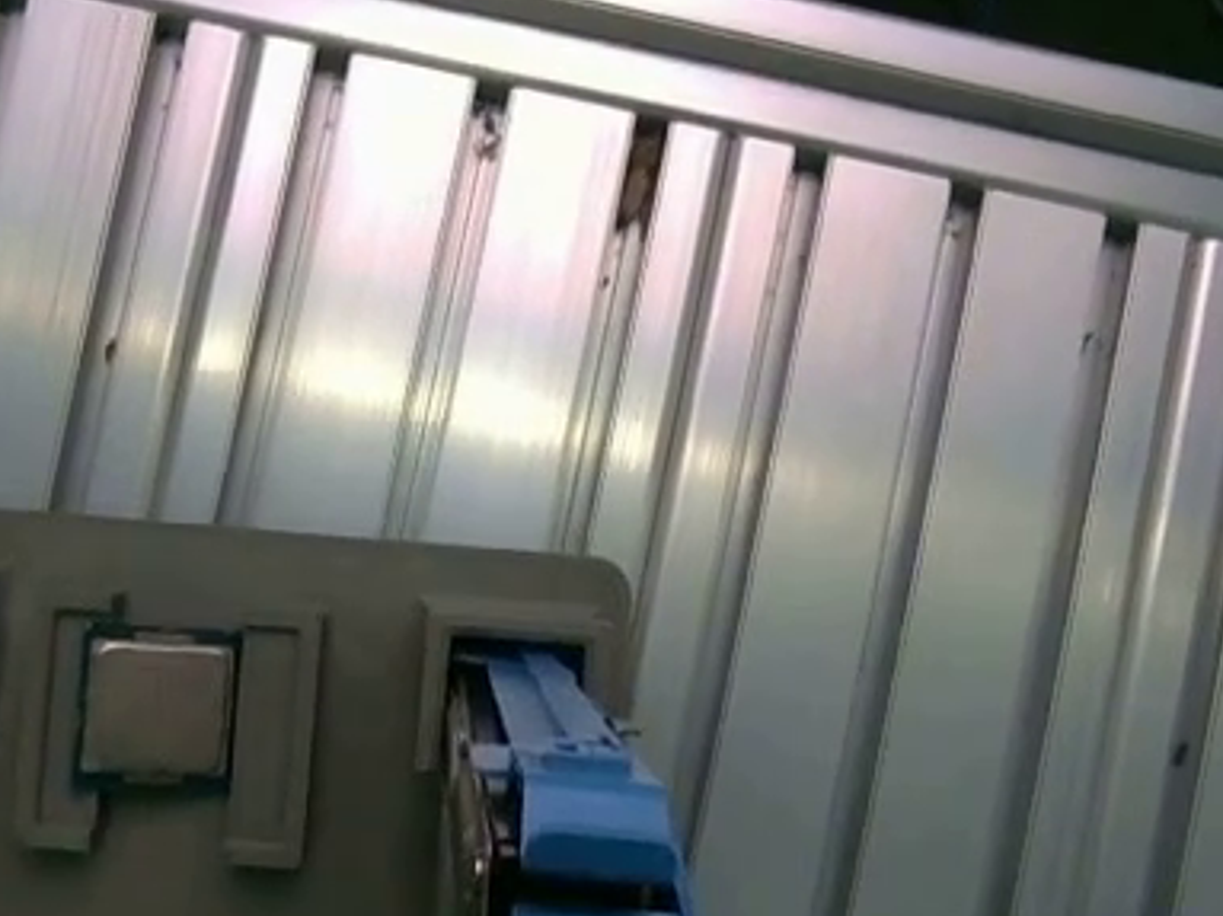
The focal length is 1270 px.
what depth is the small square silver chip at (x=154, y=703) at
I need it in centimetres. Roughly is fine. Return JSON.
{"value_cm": 29}
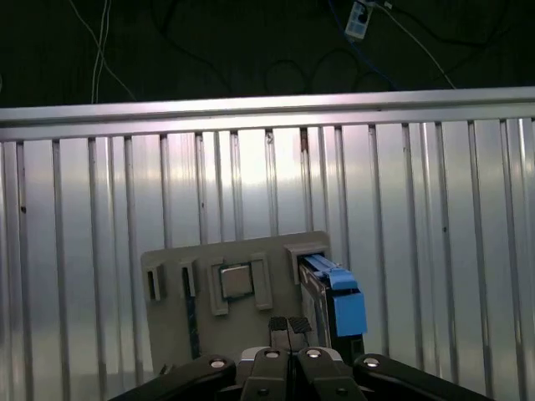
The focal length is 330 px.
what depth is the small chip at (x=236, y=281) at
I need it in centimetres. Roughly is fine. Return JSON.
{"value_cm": 36}
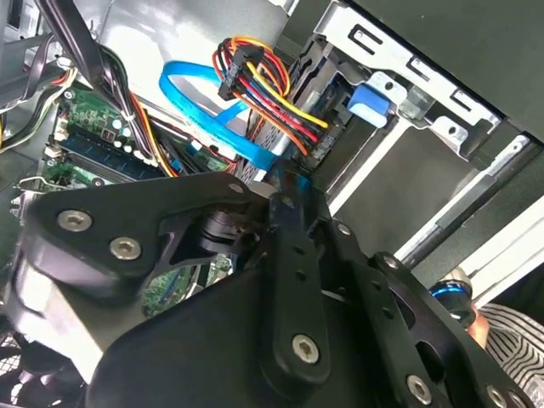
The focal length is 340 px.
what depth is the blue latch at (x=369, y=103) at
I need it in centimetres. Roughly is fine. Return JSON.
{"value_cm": 14}
